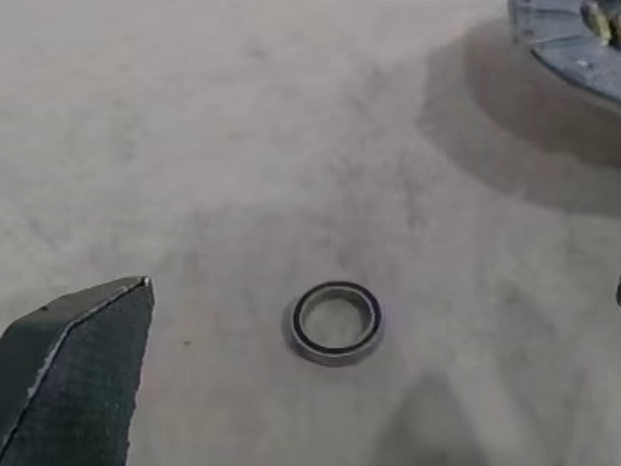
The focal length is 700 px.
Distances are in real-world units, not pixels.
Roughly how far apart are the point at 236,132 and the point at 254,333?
7.2 centimetres

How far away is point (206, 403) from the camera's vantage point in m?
0.15

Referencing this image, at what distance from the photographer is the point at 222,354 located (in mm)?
155

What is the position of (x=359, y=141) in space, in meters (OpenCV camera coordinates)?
(0.014, -0.027, 0.201)

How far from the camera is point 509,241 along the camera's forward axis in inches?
6.74

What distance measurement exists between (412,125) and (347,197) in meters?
0.04

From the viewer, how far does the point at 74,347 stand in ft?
0.25

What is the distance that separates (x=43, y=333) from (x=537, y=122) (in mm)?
165

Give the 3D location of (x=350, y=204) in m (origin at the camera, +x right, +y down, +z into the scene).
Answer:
(0.011, -0.008, 0.183)

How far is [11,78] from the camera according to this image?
23.4 centimetres

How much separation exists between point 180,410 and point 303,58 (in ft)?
0.43

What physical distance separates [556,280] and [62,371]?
123mm

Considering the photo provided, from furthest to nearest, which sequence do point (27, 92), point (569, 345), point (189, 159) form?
1. point (27, 92)
2. point (189, 159)
3. point (569, 345)

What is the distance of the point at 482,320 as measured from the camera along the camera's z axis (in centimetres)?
15.6

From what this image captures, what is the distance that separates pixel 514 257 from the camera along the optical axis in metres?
0.17

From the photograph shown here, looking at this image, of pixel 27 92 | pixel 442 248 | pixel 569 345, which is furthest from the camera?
pixel 27 92

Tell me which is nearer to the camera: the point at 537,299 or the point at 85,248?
the point at 537,299

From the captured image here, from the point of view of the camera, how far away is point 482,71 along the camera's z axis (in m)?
0.22

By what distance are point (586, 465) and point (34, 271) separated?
5.35 inches

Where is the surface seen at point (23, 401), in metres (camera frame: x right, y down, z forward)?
(-0.027, 0.016, 0.065)

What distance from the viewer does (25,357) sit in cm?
7.1

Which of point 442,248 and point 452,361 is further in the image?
point 442,248

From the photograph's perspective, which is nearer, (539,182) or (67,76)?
(539,182)
